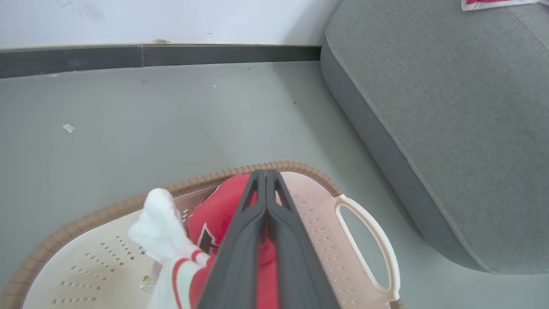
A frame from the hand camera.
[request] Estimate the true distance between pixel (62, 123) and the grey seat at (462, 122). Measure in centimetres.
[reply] About 55.4 centimetres
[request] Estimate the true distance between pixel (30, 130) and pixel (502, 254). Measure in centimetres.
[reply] About 66.6 centimetres
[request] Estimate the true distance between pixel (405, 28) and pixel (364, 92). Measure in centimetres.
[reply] About 12.3 centimetres
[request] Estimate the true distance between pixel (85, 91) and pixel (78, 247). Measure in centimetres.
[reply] About 27.4 centimetres
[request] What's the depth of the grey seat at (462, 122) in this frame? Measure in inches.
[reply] About 12.4 inches
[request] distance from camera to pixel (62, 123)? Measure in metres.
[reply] About 0.295 metres
